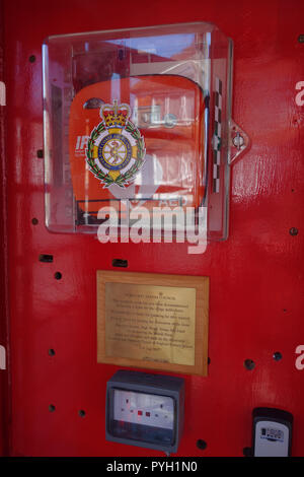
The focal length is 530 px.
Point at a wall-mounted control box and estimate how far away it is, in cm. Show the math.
Pixel: (145, 410)
Endpoints: (106, 386), (180, 433)
Span in pixels = √((180 - 106)² + (433 - 386)²) = 88 px
Physical span ≈ 16.3 cm
Distance from the camera = focal length × physical span / span in pixels = 530 × 16.3 / 88 = 98.2 cm
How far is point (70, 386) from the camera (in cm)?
105.6
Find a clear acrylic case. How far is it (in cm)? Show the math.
Pixel: (138, 126)
Endpoints: (81, 231), (195, 22)
Span in pixels = √((195 - 81)² + (231 - 22)²) = 238 px
Physical span ≈ 42.4 cm
Distance from the camera = focal length × physical span / span in pixels = 530 × 42.4 / 238 = 94.4 cm
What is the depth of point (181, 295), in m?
0.965
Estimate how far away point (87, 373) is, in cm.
104.3
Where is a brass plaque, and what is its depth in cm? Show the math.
Pixel: (153, 321)
Endpoints: (97, 303), (207, 337)
Span in pixels = √((207 - 97)² + (337 - 303)²) = 115 px
Physical span ≈ 21.4 cm
Distance from the camera = focal length × physical span / span in pixels = 530 × 21.4 / 115 = 98.6 cm
